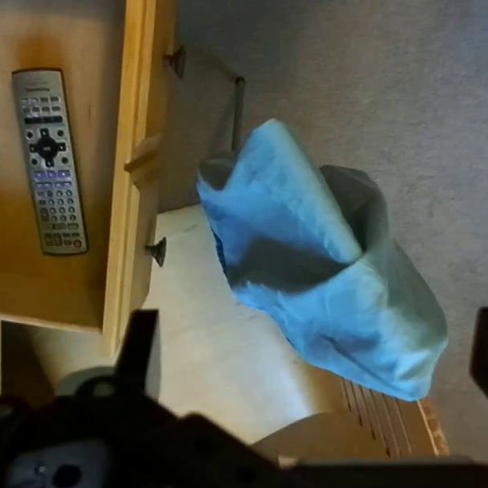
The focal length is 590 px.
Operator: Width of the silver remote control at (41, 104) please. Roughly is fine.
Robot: about 54 mm
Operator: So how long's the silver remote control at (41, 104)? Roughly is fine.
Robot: about 200 mm
